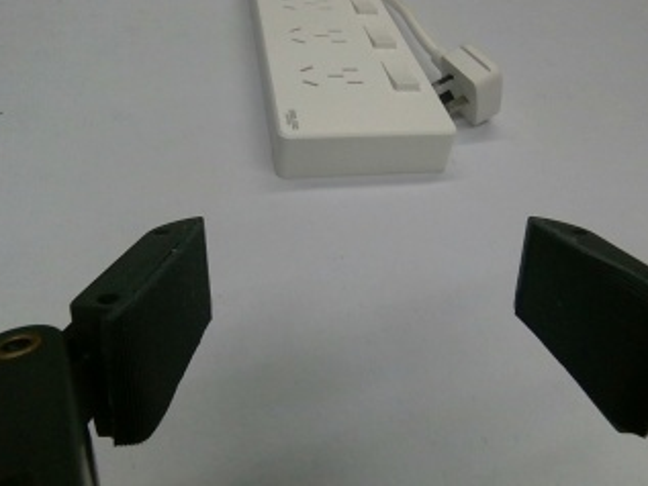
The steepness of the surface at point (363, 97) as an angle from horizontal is 1°.
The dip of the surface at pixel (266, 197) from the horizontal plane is 0°.
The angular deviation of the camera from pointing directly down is 40°.
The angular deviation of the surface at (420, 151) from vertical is 5°.
